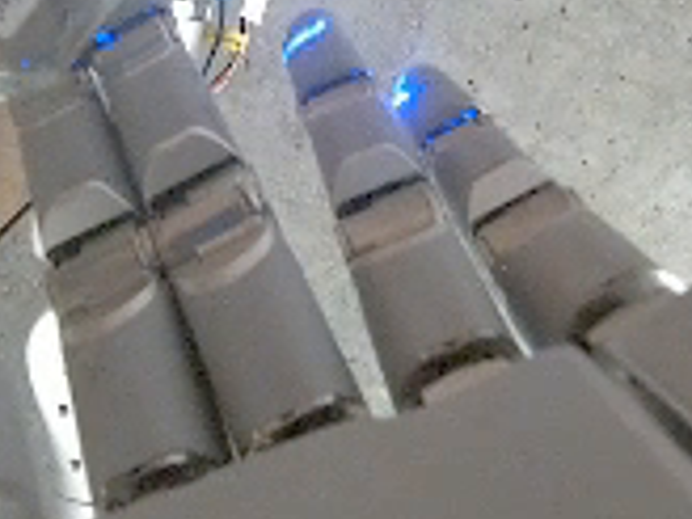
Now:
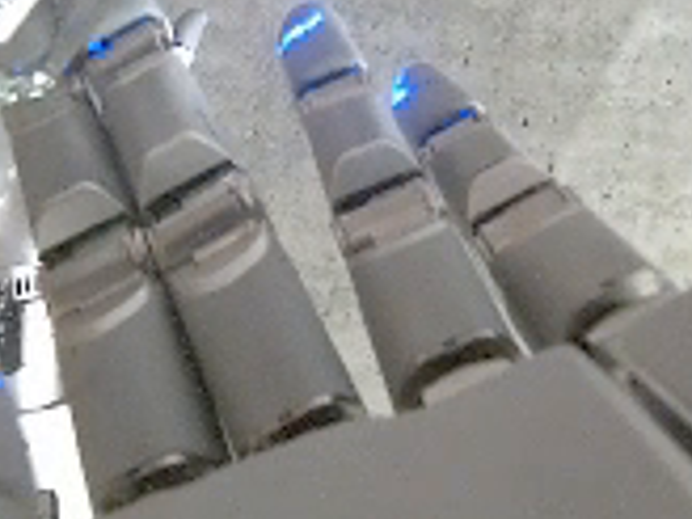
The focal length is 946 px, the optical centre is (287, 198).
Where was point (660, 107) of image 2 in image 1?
out of view
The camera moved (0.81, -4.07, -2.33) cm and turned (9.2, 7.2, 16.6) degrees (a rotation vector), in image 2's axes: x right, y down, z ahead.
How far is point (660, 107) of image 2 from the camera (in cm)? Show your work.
In image 1: out of view, so can't triangulate
Estimated depth ≈ 105.3 cm
